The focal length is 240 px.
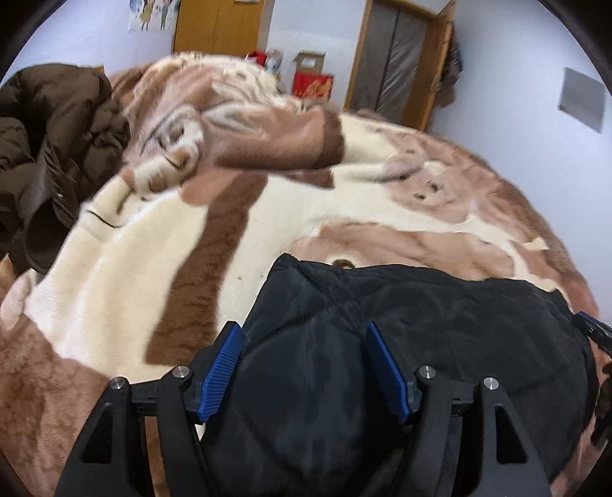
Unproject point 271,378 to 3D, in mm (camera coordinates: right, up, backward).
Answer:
(-15, -55, -102)

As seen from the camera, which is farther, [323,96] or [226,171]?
[323,96]

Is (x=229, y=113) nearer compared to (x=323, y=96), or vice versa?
(x=229, y=113)

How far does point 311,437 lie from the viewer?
83 mm

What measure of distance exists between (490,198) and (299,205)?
0.630 m

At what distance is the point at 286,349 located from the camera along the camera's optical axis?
0.113 metres

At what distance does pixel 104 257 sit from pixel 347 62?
9.074 ft

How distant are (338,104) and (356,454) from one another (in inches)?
110.93

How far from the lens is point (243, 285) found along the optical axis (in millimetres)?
240

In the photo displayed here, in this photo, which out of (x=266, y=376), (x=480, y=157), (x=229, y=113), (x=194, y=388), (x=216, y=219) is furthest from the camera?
(x=480, y=157)

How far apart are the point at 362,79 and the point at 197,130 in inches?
107.83

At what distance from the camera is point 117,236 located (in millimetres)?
238

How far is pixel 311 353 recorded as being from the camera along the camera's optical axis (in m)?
0.113

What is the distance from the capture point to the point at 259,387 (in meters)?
0.098

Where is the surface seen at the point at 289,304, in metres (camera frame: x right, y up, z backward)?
(-0.007, -0.024, -0.132)

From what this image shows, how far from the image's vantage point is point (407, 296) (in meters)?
0.147

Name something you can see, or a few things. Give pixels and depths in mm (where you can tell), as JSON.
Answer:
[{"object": "dark brown puffer jacket", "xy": [50, 153]}, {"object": "black padded garment", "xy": [440, 329], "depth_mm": 132}]

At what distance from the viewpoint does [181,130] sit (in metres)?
0.346
